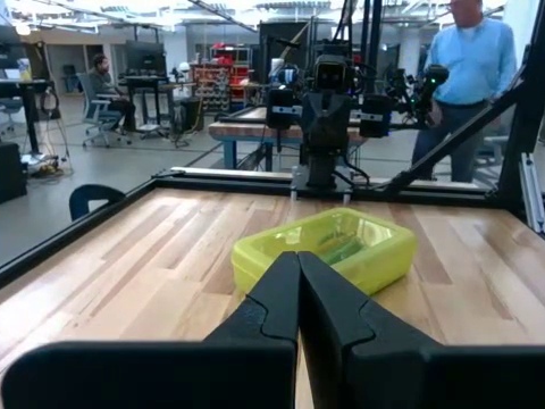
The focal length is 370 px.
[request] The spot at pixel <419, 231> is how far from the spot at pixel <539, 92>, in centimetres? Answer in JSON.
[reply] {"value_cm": 34.8}
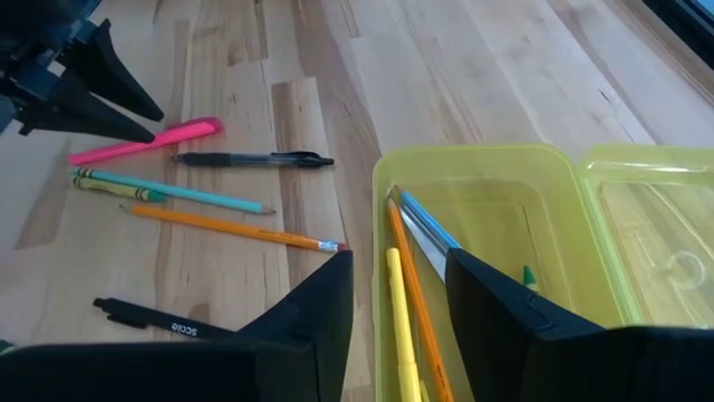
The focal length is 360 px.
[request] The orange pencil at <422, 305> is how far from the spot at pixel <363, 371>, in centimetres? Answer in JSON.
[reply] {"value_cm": 5.5}
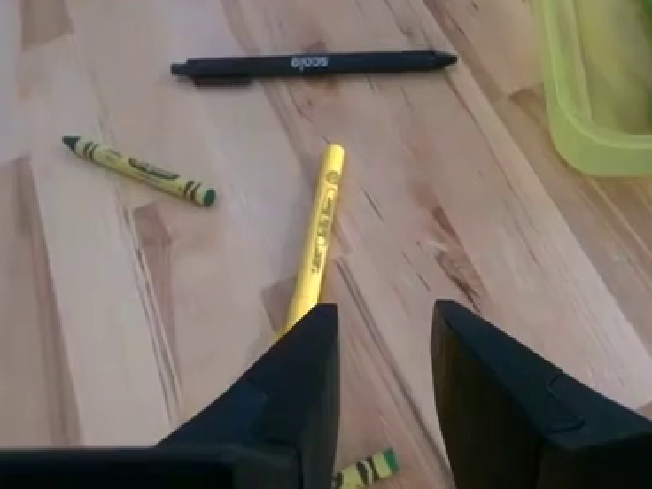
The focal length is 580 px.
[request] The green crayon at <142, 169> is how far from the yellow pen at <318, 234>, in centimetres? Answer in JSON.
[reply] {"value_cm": 9.4}
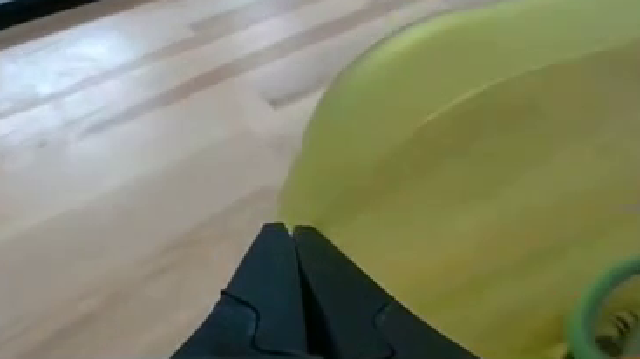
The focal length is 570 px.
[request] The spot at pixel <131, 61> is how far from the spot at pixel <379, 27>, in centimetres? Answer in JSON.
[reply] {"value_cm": 18.5}
